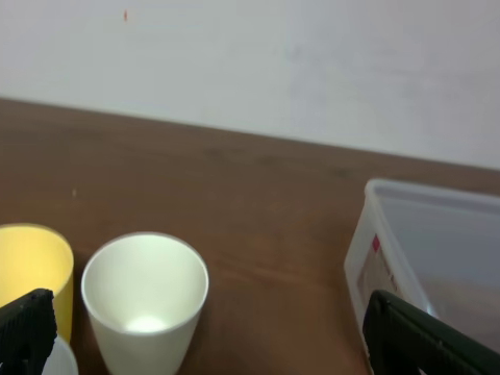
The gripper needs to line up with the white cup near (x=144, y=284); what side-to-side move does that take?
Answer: left: 1.8in
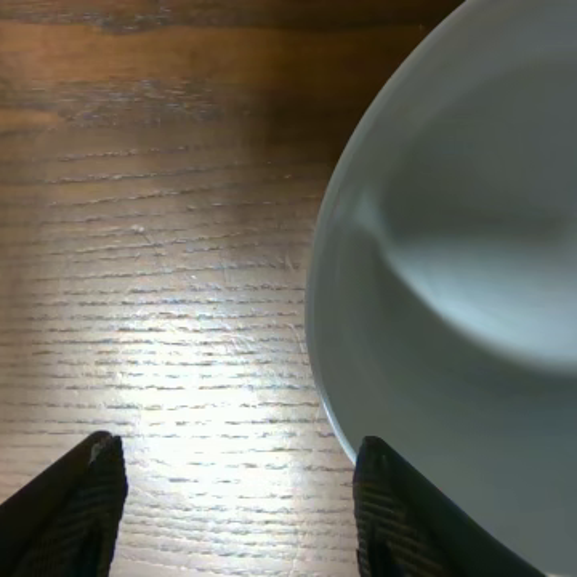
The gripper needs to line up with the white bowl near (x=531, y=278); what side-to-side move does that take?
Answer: right: 3.0in
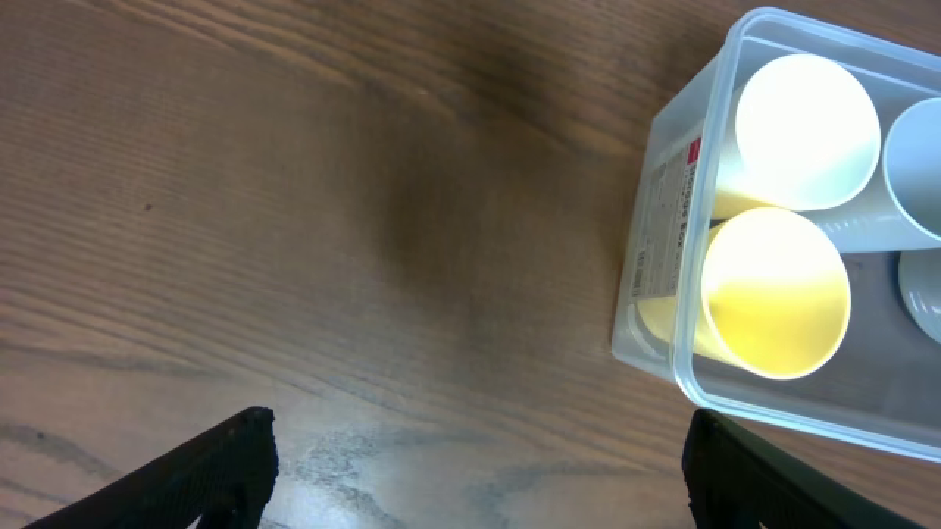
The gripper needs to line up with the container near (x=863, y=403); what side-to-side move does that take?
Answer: right: 10.1in
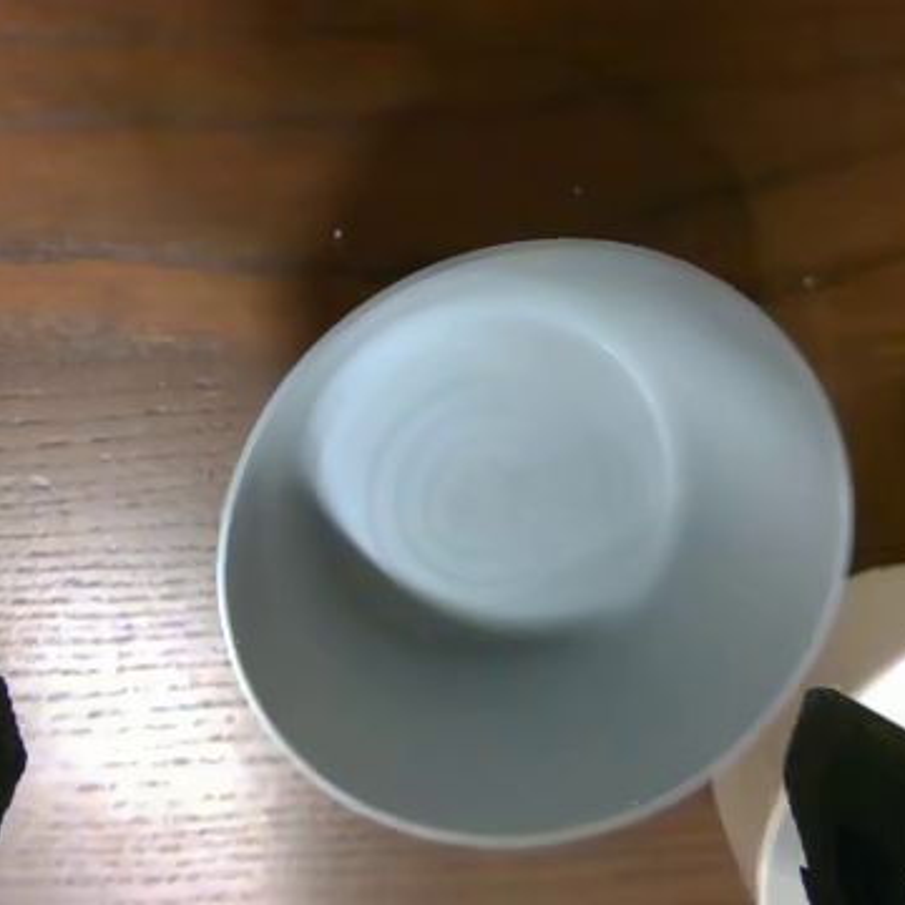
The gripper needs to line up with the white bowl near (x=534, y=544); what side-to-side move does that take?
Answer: right: 1.4in
